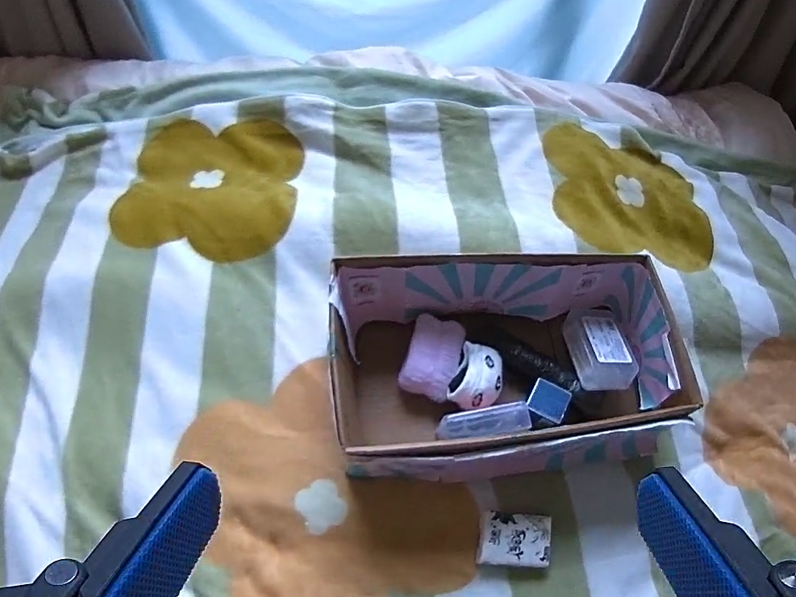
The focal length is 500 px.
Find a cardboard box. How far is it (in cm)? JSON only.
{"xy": [387, 425], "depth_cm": 46.0}
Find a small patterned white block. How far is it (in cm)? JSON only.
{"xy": [508, 538], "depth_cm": 40.0}
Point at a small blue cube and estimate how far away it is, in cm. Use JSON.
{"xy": [548, 399], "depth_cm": 45.8}
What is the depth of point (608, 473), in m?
0.462
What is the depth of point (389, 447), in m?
0.355
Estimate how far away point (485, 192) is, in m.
0.616
